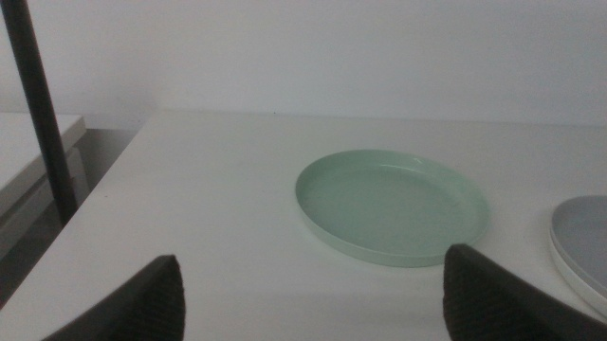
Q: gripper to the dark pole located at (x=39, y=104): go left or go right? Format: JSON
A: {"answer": "left"}
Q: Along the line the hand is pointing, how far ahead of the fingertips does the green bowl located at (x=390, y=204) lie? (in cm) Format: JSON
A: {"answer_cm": 28.9}
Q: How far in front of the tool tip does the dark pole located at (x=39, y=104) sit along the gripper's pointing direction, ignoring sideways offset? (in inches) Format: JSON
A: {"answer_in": 10.4}
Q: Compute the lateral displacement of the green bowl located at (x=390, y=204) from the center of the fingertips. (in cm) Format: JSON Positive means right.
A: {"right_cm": 8.3}
